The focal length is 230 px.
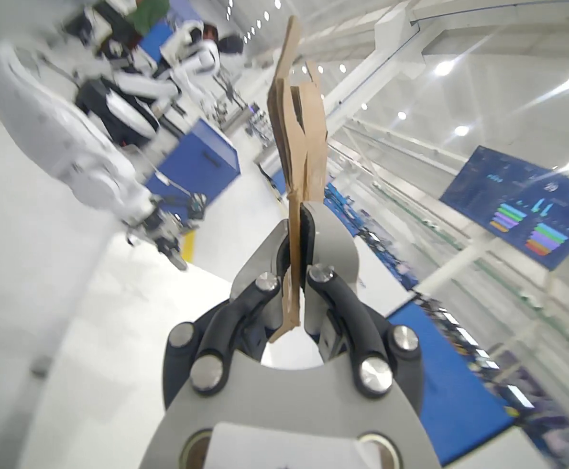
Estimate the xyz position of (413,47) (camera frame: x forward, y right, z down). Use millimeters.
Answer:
(3632, 2312, -3320)

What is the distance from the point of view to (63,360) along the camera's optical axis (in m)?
0.38

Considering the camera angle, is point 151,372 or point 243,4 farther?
point 243,4

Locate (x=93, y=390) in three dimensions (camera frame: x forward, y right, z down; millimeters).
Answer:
(392, -335, 275)

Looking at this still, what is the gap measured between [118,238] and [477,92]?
547.4 cm

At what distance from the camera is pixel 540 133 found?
10.037 feet

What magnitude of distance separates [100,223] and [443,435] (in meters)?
3.65

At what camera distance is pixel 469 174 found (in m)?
2.98

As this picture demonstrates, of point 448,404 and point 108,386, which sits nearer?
point 108,386

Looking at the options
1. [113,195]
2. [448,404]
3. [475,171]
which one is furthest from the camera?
[475,171]

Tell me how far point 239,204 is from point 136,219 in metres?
3.53

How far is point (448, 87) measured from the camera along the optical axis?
3990 mm

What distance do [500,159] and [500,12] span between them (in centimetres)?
211.0

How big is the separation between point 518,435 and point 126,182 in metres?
3.44

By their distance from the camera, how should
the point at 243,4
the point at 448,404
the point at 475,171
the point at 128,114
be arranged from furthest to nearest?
the point at 243,4 > the point at 475,171 > the point at 448,404 > the point at 128,114

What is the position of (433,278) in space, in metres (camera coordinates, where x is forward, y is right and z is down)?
(3.208, 2.119, 0.605)

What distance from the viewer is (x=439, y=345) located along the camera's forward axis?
2687mm

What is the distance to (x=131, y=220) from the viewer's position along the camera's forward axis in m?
0.47

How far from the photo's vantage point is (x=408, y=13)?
3294 mm

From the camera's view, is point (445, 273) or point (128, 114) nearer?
point (128, 114)

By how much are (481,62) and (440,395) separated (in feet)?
16.29

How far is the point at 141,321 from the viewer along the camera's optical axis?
552 millimetres

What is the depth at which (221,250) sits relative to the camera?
2.56m
